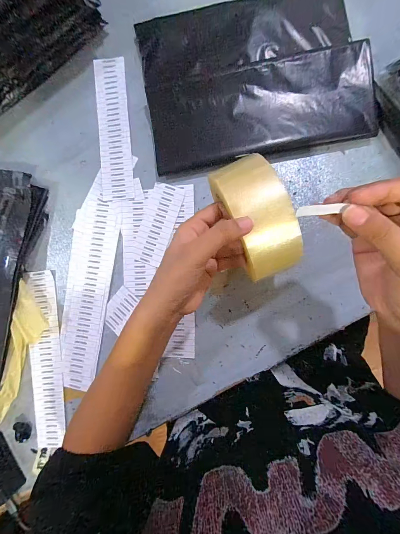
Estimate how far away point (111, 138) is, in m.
0.34
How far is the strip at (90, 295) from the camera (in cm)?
33.7
